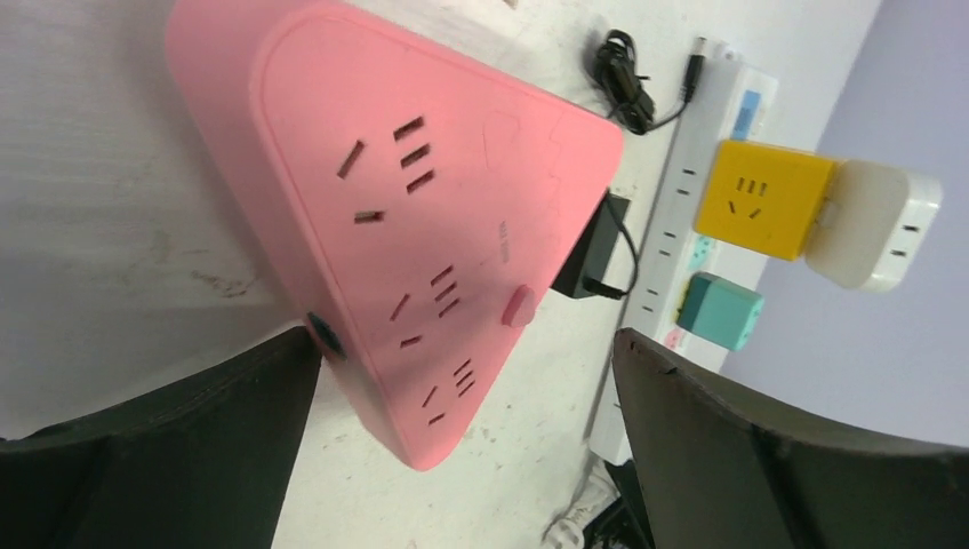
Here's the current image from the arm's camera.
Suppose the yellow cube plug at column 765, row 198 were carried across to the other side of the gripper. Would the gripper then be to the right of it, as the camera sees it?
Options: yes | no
yes
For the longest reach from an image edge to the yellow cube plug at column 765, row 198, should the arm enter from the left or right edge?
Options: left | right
left
